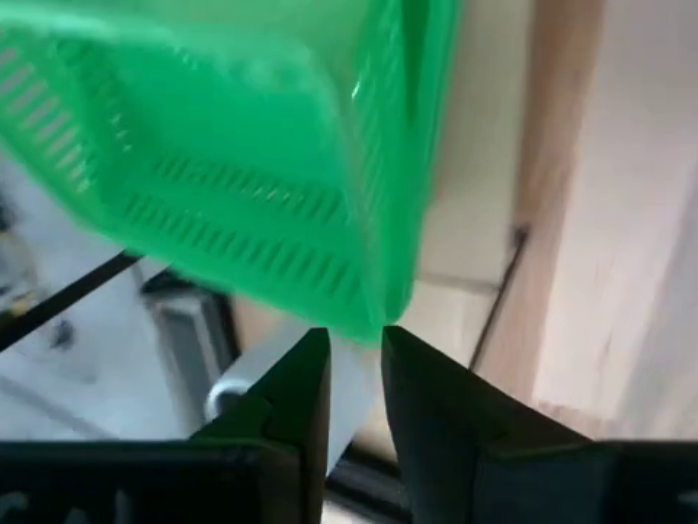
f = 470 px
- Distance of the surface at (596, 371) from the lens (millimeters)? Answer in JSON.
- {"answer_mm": 266}
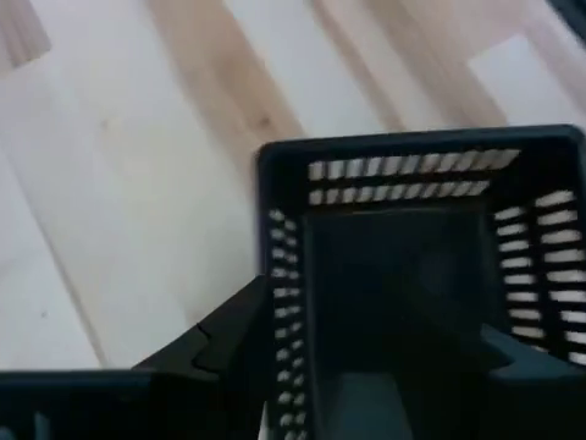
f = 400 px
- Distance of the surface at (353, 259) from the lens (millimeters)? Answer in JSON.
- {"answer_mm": 179}
